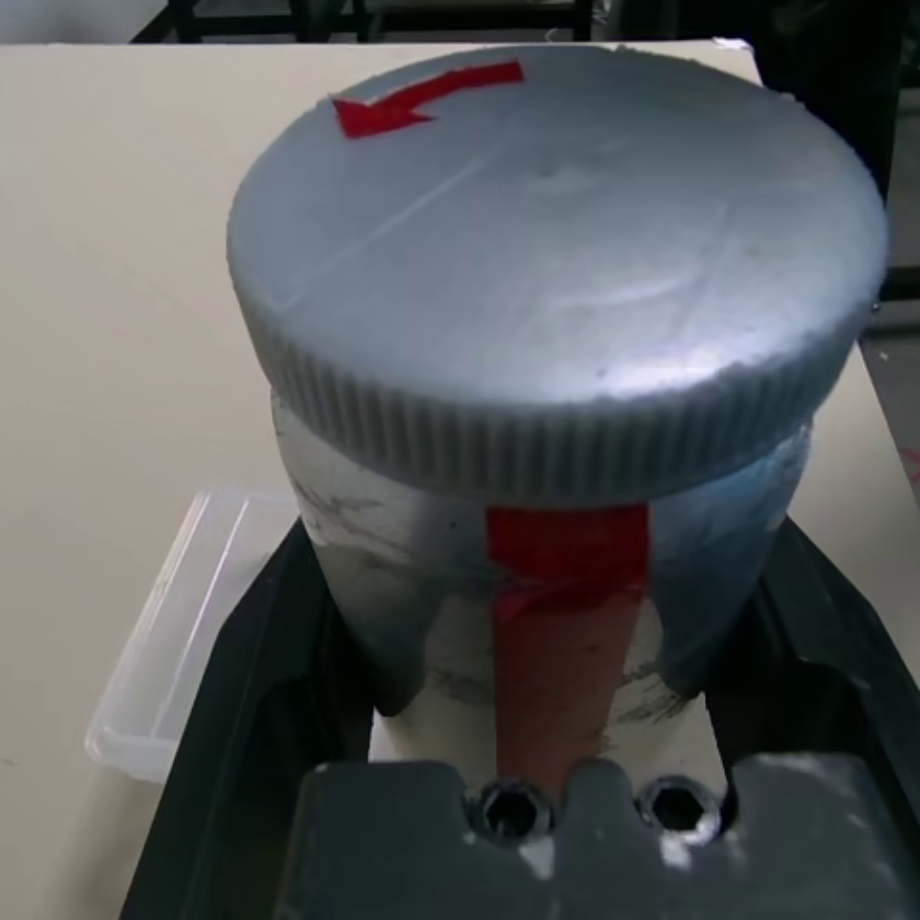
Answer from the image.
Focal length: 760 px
[request] If the bottle seen at (558, 577) marks the destination, how far should the box seen at (186, 654) travel left/right, up/down and forward/back as the camera sees it?
a: 9.6 cm to the left, 4.9 cm down, 16.8 cm back
b: 9.6 cm to the right, 4.9 cm up, 16.8 cm back
c: 9.6 cm to the left, 4.9 cm up, 16.8 cm back
d: 9.6 cm to the right, 4.9 cm down, 16.8 cm back
[reply] b: 9.6 cm to the right, 4.9 cm up, 16.8 cm back
[request] Imagine someone sliding the ribbed cap seen at (558, 252) over to the box seen at (186, 654). Right or left, in the image?
a: right
b: left
[reply] b: left
[request] From where the camera sits, is the box seen at (186, 654) closer or farther than the ribbed cap seen at (558, 252)?
a: farther
b: closer
[reply] a: farther
